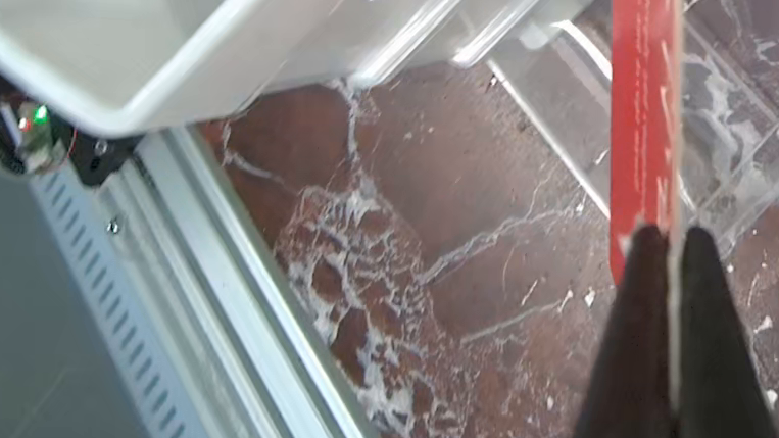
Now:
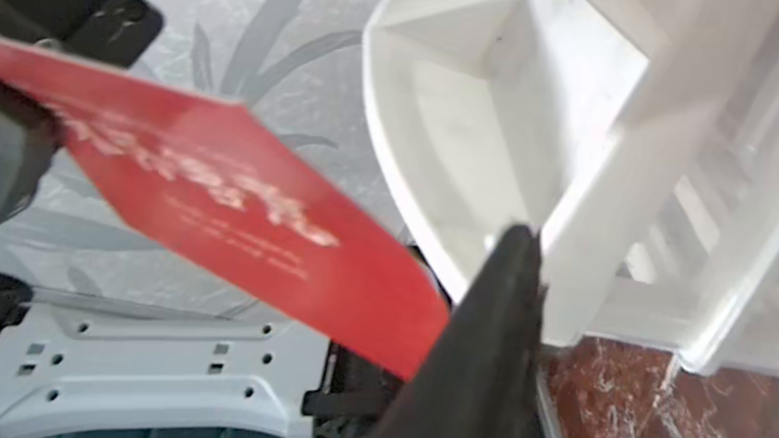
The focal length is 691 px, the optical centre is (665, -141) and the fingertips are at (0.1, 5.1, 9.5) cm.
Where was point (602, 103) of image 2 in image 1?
out of view
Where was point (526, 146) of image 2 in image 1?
out of view
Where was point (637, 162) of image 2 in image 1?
out of view
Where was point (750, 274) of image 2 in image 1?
[440, 5]
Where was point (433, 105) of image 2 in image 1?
out of view
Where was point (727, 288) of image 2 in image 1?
[412, 16]
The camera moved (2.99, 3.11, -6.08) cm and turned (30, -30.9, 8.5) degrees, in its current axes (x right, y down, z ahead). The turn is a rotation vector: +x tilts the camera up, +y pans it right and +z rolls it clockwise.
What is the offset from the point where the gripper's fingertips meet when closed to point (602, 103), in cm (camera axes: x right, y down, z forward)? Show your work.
In image 1: out of view, so can't triangulate
Estimated depth ≈ 26.5 cm
Right of the camera ≈ -2.4 cm
Down from the camera ≈ 8.7 cm
Offset = (right, down, depth) − fingertips = (-2.4, 8.7, 26.5) − (0.1, 5.1, 9.5) = (-2.5, 3.6, 17.0) cm
Between the fingers? no
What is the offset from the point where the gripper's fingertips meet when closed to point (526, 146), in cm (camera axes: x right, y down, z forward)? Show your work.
In image 1: out of view, so can't triangulate
Estimated depth ≈ 29.7 cm
Right of the camera ≈ -6.0 cm
Down from the camera ≈ 11.5 cm
Offset = (right, down, depth) − fingertips = (-6.0, 11.5, 29.7) − (0.1, 5.1, 9.5) = (-6.1, 6.4, 20.2) cm
Between the fingers? no
